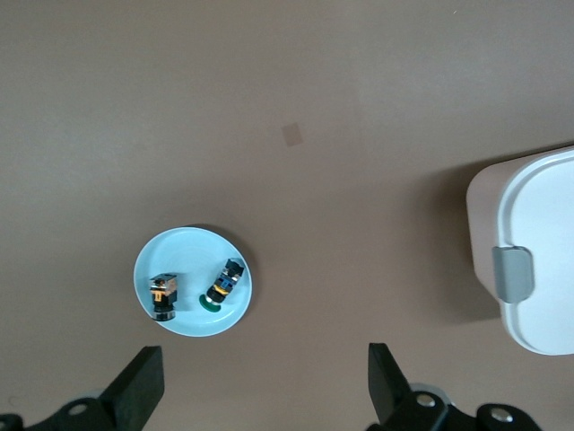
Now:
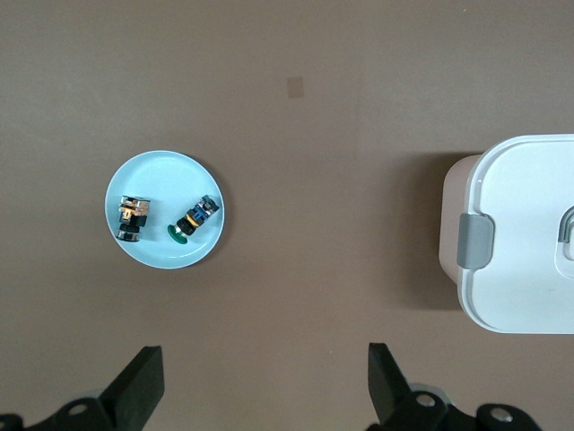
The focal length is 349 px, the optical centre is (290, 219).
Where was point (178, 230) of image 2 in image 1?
[209, 300]
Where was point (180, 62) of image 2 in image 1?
[172, 136]
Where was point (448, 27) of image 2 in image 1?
[440, 34]
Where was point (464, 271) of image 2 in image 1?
[506, 304]
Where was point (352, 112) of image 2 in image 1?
[356, 146]
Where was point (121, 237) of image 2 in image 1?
[157, 318]
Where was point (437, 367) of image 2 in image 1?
[493, 373]
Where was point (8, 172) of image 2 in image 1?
[39, 276]
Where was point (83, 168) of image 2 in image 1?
[106, 257]
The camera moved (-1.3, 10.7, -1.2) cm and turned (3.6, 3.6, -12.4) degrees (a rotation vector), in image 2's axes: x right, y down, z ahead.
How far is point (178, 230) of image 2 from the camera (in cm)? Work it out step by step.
In image 1: (209, 300)
Lens distortion: small
With the camera's turn undone = (209, 300) rotated by (-3.6, -3.6, 12.4) degrees = (166, 303)
Disparity in y = 303 - 230 = 73 px
Pixels from centre = 303 - 219 = 84 px
Depth = (focal length * move down - pixels from centre * move ahead) / disparity = (349 * 10.7 - 84 * (-1.2)) / 73 = (3734.3 - (-100.8)) / 73 = 3835.1 / 73 = 52.5 cm
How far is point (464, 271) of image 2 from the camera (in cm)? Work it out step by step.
In image 1: (506, 304)
Lens distortion: small
With the camera's turn undone = (506, 304) rotated by (-3.6, -3.6, 12.4) degrees = (456, 366)
Disparity in y = 366 - 271 = 95 px
Pixels from centre = 366 - 219 = 147 px
Depth = (focal length * move down - pixels from centre * move ahead) / disparity = (349 * 10.7 - 147 * (-1.2)) / 95 = (3734.3 - (-176.4)) / 95 = 3910.7 / 95 = 41.2 cm
